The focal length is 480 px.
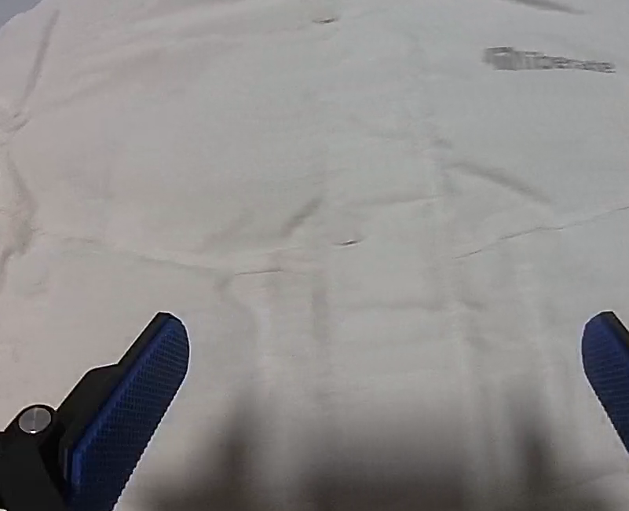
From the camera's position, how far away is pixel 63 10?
12.01 inches

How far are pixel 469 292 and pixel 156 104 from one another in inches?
8.04

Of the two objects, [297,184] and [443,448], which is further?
[297,184]

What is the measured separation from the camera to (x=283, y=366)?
20.2cm

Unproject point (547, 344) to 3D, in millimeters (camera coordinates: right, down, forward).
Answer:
(97, 41, 187)

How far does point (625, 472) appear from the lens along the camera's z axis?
6.11 inches

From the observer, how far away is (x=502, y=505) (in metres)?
0.161

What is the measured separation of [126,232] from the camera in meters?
0.237

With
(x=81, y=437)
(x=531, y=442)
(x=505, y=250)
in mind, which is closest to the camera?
(x=81, y=437)

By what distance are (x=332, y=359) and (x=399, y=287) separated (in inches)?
1.70

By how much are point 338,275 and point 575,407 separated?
119 millimetres

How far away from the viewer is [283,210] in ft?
0.779

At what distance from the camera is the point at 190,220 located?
0.239 meters

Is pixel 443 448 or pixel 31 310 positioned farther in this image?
pixel 31 310

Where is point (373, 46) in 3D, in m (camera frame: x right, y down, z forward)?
(0.033, -0.124, 0.268)

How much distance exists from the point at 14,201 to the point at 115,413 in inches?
8.41

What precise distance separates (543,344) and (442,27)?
200 mm

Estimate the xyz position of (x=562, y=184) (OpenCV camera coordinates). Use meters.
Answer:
(0.125, -0.034, 0.219)

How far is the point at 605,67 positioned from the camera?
9.52 inches

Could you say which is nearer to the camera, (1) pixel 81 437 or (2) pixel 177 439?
(1) pixel 81 437

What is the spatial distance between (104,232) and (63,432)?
181mm

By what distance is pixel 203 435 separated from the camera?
0.185 m

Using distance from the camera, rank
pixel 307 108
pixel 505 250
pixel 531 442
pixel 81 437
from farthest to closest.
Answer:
pixel 307 108 > pixel 505 250 > pixel 531 442 > pixel 81 437
